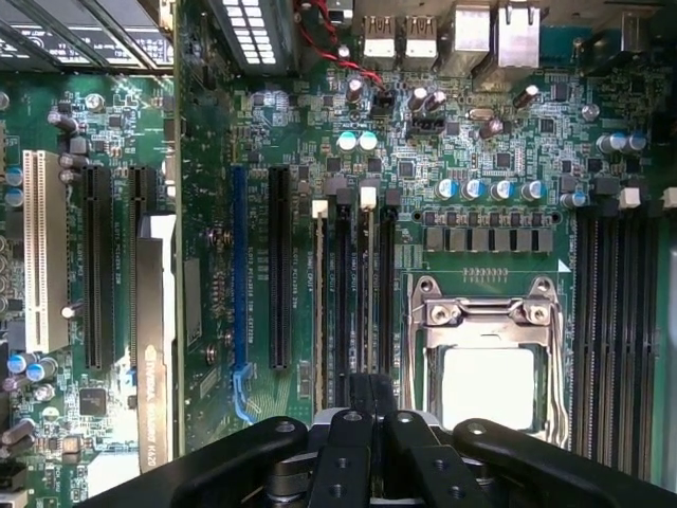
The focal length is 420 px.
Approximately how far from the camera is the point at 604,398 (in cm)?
19.8

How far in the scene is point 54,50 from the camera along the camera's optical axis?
0.614 ft

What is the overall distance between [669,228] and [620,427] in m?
0.10

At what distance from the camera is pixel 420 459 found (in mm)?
85

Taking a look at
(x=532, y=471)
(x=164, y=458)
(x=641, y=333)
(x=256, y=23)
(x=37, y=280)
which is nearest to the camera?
(x=532, y=471)

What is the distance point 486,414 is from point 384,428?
0.10 meters

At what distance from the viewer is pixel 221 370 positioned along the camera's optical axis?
16.2 centimetres

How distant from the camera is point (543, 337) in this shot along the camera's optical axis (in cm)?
19.2

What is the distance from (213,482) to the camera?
0.267ft

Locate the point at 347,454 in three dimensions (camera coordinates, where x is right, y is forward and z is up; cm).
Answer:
(0.2, 8.7, -4.1)

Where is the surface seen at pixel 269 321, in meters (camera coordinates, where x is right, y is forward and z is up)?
(-0.032, 0.192, -0.029)

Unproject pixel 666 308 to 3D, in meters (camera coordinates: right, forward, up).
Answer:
(0.159, 0.199, -0.024)

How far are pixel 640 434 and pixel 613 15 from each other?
0.626 feet

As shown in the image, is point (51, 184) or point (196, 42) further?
point (51, 184)

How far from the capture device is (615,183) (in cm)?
19.2

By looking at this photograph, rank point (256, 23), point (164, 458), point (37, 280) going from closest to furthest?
point (164, 458) < point (256, 23) < point (37, 280)

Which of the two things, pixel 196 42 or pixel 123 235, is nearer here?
pixel 196 42

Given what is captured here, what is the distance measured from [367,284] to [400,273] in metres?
0.02

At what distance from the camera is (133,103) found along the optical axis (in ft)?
0.61

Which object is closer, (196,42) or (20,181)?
(196,42)

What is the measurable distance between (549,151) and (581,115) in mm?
23

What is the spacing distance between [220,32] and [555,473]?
16.5 cm

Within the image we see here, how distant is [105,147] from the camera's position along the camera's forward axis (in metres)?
0.19
